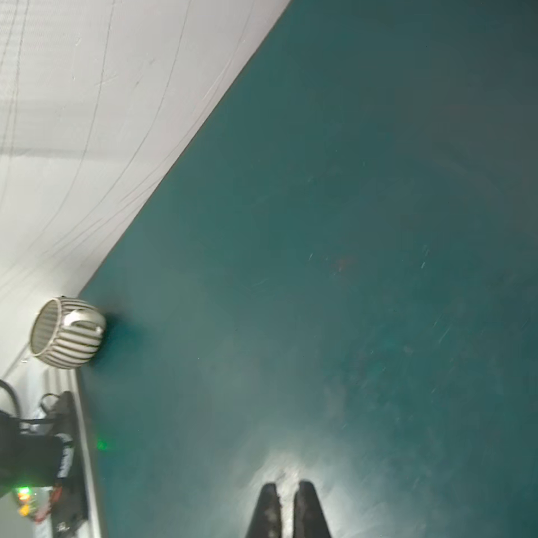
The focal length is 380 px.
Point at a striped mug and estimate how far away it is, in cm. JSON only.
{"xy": [68, 328], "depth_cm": 56.5}
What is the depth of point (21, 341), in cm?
76.0
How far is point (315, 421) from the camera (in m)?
0.350
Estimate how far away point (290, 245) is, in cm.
44.5
